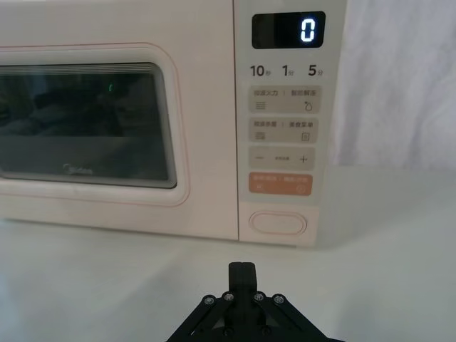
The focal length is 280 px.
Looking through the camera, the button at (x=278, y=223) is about 29 centimeters away.
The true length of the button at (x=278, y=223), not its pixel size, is 6 centimeters.
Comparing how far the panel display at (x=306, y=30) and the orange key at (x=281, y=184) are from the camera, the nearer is the panel display.
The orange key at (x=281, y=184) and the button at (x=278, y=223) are 5 centimeters apart.
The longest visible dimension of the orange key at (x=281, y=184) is 6 centimeters.
